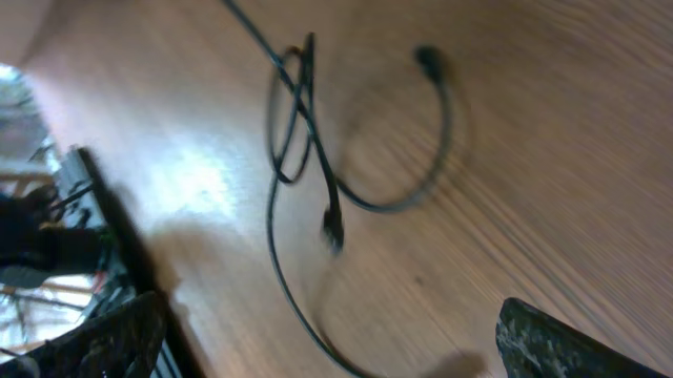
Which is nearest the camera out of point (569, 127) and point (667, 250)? Point (667, 250).
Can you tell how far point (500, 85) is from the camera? About 280 mm.
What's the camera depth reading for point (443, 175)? About 291 mm.
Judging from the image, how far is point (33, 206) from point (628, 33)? About 621 mm.
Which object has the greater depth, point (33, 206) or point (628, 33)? Point (33, 206).
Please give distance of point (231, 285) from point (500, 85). About 332 mm.
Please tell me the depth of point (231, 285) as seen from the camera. About 380 mm.
